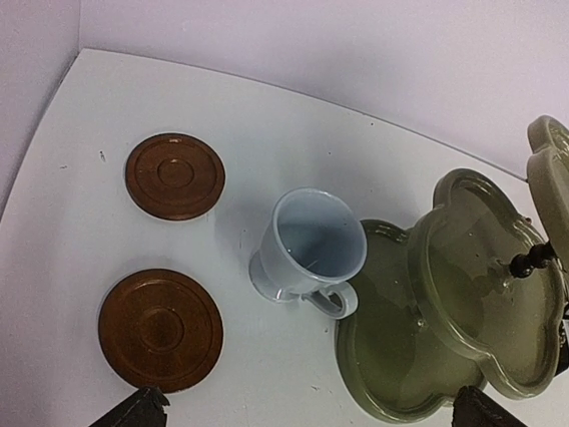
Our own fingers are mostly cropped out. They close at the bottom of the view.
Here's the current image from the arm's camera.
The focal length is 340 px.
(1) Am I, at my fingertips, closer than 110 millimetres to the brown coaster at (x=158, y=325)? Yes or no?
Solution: no
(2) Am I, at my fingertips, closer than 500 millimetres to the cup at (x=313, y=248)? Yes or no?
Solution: yes
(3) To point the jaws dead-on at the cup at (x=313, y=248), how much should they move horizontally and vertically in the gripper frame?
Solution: 2 millimetres to the right and 66 millimetres down
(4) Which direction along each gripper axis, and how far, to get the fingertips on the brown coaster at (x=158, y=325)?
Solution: 130 millimetres to the left, 95 millimetres down and 145 millimetres forward
